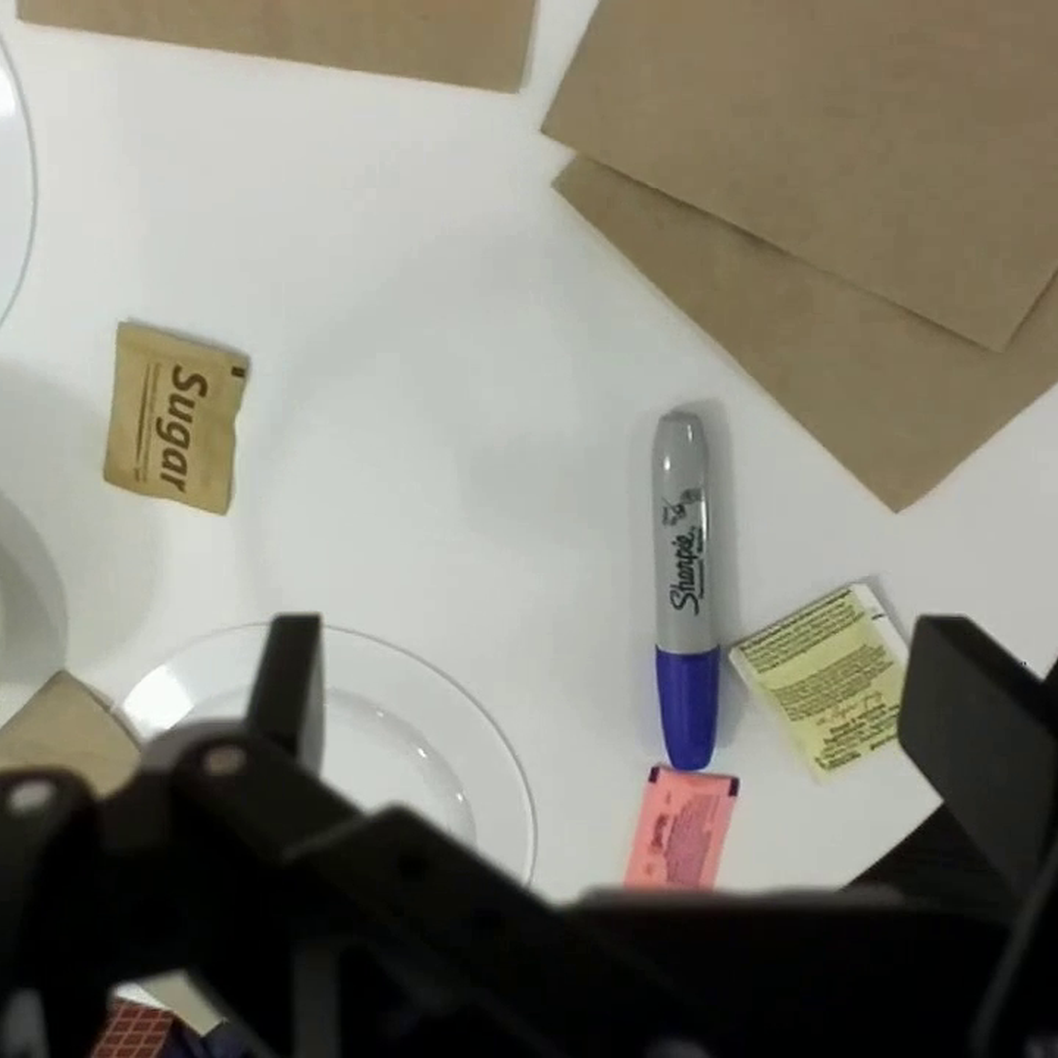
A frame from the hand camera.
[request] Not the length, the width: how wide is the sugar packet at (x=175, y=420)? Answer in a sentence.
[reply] It measures about 46 mm.
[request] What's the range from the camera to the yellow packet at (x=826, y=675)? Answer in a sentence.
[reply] The yellow packet at (x=826, y=675) sits about 401 mm away.
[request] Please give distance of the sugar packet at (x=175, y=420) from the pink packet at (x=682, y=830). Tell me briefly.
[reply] Around 257 mm, point to point.
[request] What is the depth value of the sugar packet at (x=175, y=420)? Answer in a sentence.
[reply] That's 389 mm.
